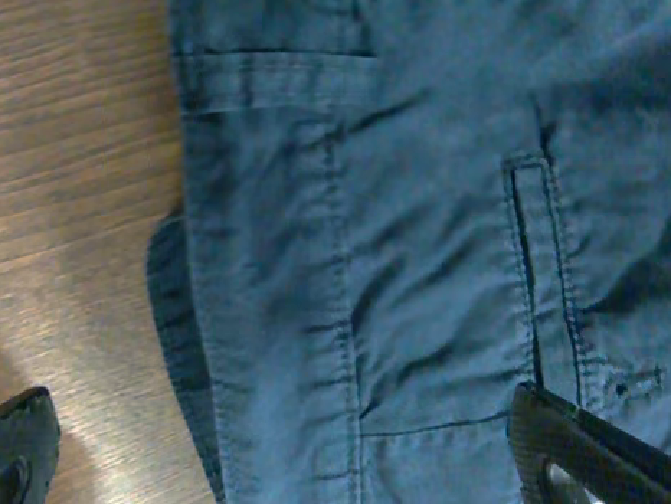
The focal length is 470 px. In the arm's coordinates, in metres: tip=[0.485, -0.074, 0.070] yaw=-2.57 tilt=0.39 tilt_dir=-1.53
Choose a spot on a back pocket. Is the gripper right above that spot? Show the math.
Back pocket: at (428, 274)
Going straight down, the gripper lands at: (239, 313)
Offset right in the image ≈ 0.076 m
Offset up in the image ≈ 0.012 m
Image right, in the arm's axes = (cos(yaw), sin(yaw)) = (cos(-2.57), sin(-2.57)) = (-0.841, -0.541)
Image up, in the arm's axes = (-sin(yaw), cos(yaw)) = (0.541, -0.841)
Move = offset right * image right + offset up * image up = 0.076 * (-0.841, -0.541) + 0.012 * (0.541, -0.841) = (-0.057, -0.051) m
Goal = tip + move = (0.485, -0.074) + (-0.057, -0.051) = (0.428, -0.125) m
Length of the move = sqrt((-0.057)^2 + (-0.051)^2) = 0.076 m
Lined up (within 0.02 m)? 0.076 >= 0.02, so no
